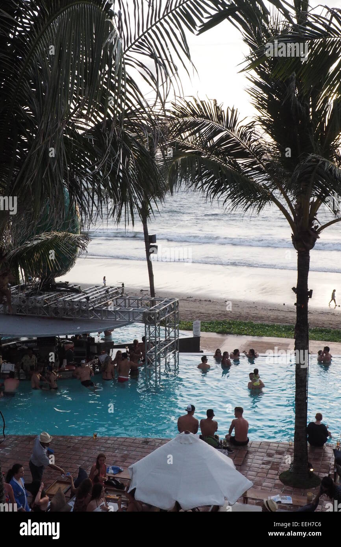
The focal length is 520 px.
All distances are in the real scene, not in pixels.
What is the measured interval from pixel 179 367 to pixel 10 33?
51.7 feet

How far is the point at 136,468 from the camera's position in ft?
26.3

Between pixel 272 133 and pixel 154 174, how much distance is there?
15.7ft

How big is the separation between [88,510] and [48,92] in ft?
20.7

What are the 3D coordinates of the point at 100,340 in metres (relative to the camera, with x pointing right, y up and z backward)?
(-2.90, -2.77, -21.67)

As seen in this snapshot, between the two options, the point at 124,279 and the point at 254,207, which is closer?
the point at 254,207

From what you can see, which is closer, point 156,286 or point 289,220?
point 289,220

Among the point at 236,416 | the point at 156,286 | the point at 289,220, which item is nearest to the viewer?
the point at 289,220

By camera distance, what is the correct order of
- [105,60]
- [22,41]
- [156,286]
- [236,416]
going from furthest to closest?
[156,286], [236,416], [22,41], [105,60]

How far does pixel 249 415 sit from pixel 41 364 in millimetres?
7309

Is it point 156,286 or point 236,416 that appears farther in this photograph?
point 156,286

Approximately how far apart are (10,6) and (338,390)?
15.2 metres

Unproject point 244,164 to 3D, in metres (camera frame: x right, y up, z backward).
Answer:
(1.39, 2.05, -9.80)

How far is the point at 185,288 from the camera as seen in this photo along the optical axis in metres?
36.6

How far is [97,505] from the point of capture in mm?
7938

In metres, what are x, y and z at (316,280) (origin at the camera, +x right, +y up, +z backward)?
(10.95, -0.52, -39.03)

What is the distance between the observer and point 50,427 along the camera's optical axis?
13648 millimetres

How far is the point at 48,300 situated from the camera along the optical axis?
1733 centimetres

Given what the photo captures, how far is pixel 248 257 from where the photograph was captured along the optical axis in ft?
165

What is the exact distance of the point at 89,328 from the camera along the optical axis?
53.1 feet

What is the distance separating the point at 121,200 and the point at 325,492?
19.6 ft

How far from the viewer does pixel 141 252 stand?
54.2 meters

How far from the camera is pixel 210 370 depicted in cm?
1856
